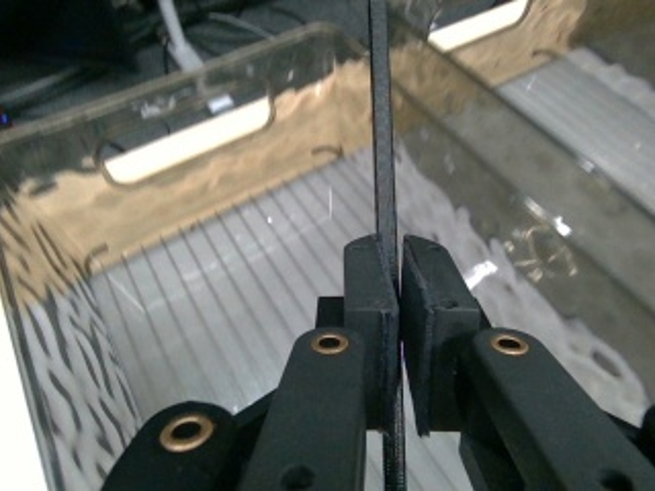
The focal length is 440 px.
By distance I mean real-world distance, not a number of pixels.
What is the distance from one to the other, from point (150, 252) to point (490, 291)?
0.545 feet

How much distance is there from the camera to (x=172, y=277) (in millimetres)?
221

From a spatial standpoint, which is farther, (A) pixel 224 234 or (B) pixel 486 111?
(A) pixel 224 234

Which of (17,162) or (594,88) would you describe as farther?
(594,88)

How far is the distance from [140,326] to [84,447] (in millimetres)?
84

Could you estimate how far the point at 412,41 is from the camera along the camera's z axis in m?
0.20

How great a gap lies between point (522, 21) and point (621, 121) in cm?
9.0

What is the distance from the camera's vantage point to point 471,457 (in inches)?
2.89

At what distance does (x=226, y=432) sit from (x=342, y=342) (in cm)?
2.3

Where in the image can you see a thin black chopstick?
(383, 154)

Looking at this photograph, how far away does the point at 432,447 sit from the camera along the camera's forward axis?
0.563 feet

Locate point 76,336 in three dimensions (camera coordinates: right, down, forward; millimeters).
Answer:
(-94, 34, 170)

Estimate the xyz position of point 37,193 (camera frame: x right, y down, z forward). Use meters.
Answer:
(-0.123, -0.022, 0.193)

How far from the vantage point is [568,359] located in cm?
16.3

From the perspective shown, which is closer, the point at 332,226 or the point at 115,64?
the point at 332,226

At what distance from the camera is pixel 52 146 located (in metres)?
0.18

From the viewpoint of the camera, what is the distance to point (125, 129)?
195mm

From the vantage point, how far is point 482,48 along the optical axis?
0.914ft
